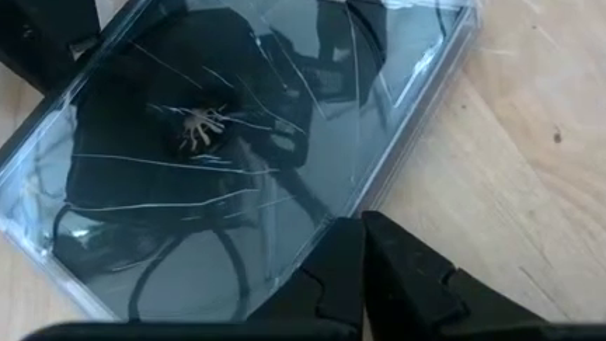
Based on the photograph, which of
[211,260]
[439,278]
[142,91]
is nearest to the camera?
[439,278]

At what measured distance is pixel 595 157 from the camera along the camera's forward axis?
8.7cm

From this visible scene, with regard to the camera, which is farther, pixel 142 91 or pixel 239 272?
pixel 142 91

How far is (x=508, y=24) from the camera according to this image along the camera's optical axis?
0.352 feet

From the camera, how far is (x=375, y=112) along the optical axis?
0.112 m

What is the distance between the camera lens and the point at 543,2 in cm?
10.6

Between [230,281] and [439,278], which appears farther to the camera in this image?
[230,281]

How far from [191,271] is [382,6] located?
8.7 cm

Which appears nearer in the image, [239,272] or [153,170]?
[239,272]

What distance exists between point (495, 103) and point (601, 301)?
0.045 meters

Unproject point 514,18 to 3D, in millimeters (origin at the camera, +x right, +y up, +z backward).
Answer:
(51, 37, -107)

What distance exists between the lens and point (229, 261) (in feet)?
0.369

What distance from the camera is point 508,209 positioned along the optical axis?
0.090 meters

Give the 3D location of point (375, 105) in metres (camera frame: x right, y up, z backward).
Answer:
(0.018, 0.016, -0.113)

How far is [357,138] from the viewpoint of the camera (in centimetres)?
11.1

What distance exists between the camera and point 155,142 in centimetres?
13.6

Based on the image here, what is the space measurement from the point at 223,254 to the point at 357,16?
0.074 meters

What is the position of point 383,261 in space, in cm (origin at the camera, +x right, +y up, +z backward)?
(1.4, -1.6, -8.0)

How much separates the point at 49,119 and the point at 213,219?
0.078 meters

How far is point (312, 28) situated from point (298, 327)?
4.29 inches

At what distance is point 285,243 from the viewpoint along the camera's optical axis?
109 millimetres

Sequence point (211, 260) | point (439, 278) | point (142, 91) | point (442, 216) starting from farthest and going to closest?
point (142, 91) > point (211, 260) > point (442, 216) > point (439, 278)

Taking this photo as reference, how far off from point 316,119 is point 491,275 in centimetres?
5.6
